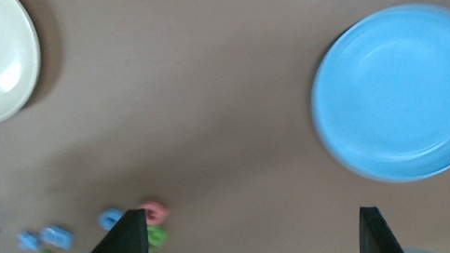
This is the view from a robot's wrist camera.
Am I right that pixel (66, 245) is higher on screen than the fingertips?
no
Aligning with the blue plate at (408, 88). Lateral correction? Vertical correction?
right: 16.2 cm, up: 2.5 cm
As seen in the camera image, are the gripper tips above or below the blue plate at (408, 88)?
below
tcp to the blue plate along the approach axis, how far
about 24.7 cm
